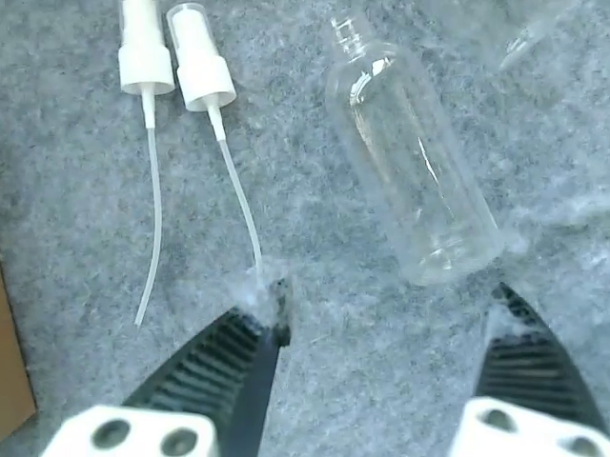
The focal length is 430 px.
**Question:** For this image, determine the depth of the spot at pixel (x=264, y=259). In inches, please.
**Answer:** 8.3 in

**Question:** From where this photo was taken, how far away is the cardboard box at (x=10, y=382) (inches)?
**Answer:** 8.6 in

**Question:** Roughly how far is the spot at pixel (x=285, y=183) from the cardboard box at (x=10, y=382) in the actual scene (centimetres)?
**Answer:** 17.3 cm

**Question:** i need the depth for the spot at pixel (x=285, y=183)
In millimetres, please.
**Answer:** 203 mm

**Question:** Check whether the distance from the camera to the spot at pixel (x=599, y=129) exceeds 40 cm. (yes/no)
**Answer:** no

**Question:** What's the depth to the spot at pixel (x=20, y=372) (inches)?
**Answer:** 8.9 in

